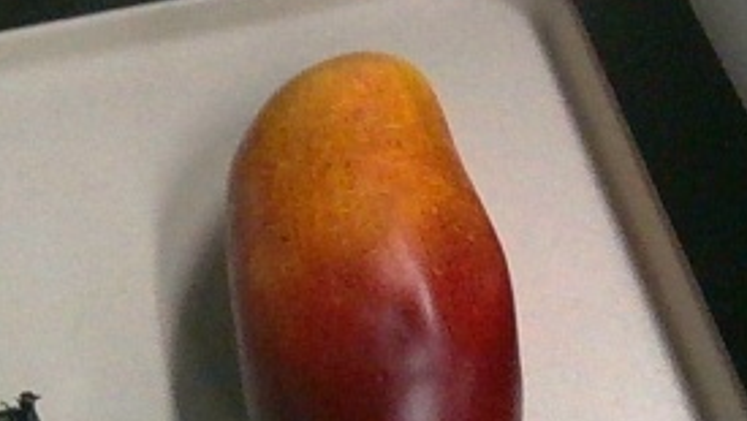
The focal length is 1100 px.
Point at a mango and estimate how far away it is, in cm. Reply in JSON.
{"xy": [370, 278], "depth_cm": 21.4}
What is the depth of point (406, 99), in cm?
24.9
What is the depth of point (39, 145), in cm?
30.8
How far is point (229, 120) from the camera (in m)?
0.309
